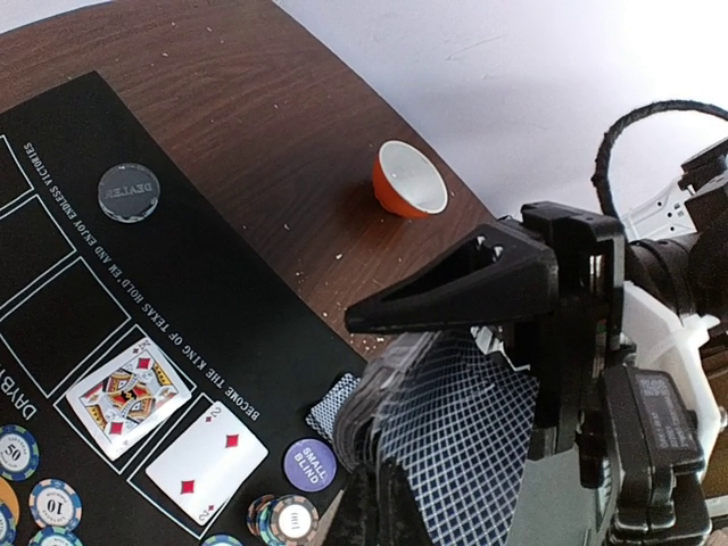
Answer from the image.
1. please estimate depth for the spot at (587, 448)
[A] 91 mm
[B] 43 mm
A
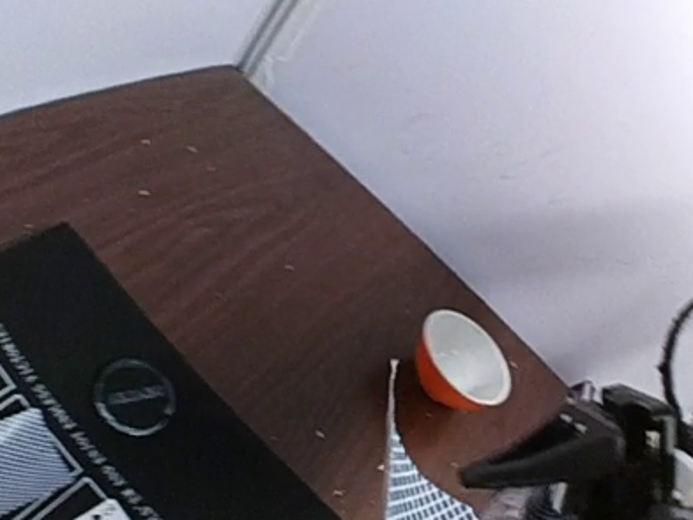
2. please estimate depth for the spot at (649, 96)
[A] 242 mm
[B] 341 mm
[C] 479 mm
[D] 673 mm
D
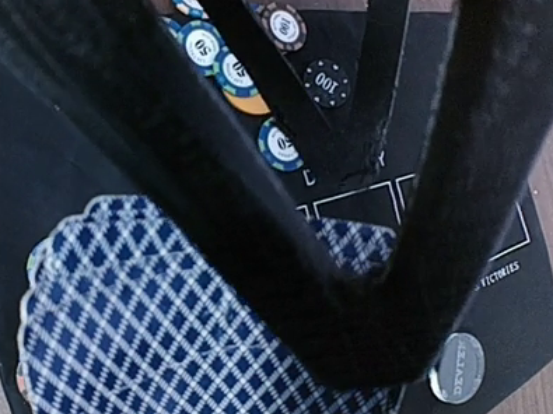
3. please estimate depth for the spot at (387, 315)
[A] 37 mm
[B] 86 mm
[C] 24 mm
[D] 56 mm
D
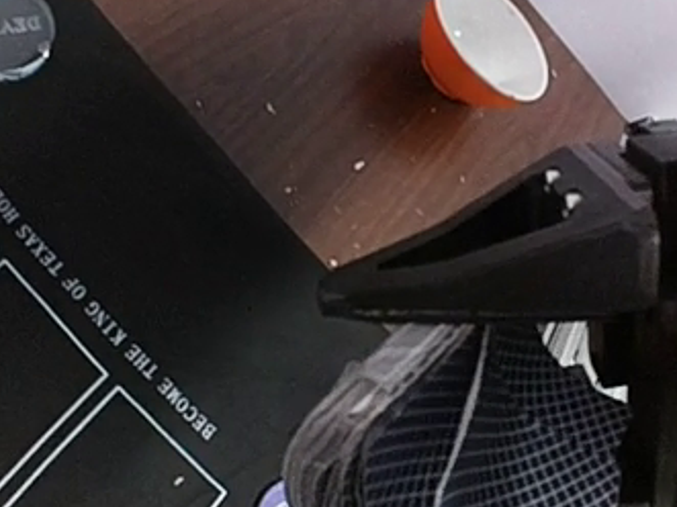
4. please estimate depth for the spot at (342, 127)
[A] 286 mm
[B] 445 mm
B
